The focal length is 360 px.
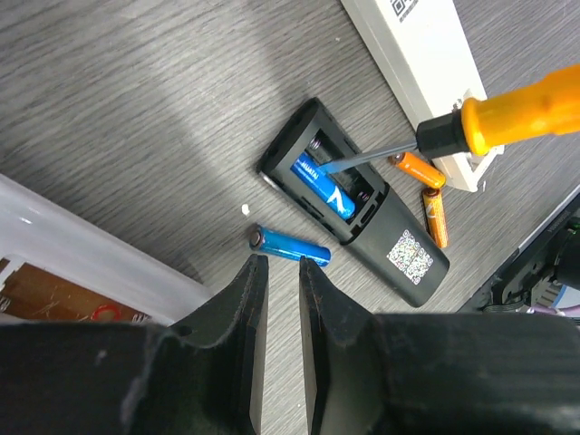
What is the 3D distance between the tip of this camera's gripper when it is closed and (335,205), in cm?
3.7

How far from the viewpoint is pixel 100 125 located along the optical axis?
0.370ft

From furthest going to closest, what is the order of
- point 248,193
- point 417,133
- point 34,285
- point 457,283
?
point 457,283, point 248,193, point 417,133, point 34,285

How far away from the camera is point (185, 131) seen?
0.13 meters

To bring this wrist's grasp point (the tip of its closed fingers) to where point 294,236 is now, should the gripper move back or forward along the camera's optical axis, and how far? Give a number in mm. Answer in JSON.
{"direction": "forward", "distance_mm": 22}

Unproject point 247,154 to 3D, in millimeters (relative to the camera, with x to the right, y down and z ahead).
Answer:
(-17, -26, 144)

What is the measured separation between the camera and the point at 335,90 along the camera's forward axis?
0.515 ft

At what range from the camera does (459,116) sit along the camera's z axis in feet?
0.36

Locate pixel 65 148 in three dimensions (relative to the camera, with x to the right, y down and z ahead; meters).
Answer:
(-0.070, -0.022, 0.110)

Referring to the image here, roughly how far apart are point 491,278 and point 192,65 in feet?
0.97

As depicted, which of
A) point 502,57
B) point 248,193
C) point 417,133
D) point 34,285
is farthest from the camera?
point 502,57

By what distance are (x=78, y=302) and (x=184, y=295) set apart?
0.110 ft

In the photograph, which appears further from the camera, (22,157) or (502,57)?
(502,57)

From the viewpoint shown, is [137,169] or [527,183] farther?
[527,183]

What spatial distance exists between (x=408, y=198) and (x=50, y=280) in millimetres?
177

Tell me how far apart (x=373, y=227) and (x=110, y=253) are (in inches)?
4.69

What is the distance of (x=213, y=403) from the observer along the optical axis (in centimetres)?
5.4

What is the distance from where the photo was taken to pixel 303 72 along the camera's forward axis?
0.478 feet

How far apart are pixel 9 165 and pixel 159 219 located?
0.155 feet

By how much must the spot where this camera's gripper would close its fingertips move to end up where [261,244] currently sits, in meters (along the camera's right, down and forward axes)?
(-0.009, -0.008, 0.005)

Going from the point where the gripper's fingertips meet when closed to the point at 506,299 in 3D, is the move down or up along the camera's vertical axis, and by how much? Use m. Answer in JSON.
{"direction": "down", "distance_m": 0.053}

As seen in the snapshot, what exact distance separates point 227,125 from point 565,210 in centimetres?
35.9

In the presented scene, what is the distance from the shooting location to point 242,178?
0.480 feet

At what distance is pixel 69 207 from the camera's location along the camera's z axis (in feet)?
0.38

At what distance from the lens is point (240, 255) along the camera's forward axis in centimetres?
15.8

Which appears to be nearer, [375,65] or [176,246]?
[176,246]

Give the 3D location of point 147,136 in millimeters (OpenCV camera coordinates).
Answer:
(-49, -28, 121)
